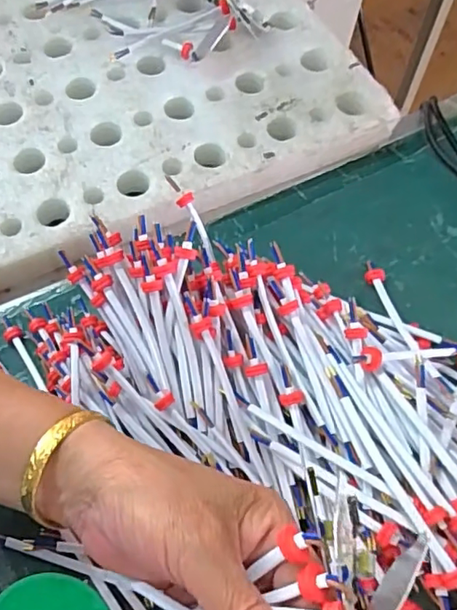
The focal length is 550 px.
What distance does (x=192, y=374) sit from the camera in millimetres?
343

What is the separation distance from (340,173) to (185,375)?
0.27 metres

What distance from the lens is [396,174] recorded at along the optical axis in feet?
1.70

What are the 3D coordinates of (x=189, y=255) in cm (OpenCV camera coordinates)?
(-2.5, -2.9, 33.1)

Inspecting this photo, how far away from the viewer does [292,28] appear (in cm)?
55.4

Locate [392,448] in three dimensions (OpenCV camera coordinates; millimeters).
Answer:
(88, 80, 321)

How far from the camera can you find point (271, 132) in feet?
1.61

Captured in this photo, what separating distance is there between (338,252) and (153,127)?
0.618 feet

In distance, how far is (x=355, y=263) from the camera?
1.534 ft

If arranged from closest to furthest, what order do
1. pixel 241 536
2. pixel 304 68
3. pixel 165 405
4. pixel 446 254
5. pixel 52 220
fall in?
pixel 241 536
pixel 165 405
pixel 52 220
pixel 446 254
pixel 304 68

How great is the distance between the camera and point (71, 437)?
0.23 m

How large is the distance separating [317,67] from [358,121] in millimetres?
72

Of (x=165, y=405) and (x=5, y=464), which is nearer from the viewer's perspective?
(x=5, y=464)

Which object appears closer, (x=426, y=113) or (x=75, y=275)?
(x=75, y=275)

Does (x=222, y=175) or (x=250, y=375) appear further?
(x=222, y=175)

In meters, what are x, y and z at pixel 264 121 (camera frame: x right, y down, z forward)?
(0.028, -0.157, 0.493)

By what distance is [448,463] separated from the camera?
319 mm

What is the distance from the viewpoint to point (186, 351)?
1.115 ft

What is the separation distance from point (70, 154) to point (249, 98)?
0.547ft

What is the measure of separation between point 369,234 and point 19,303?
290mm

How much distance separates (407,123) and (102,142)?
285 mm

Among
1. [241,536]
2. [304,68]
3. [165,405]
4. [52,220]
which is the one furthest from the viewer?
[304,68]

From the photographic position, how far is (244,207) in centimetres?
49.1
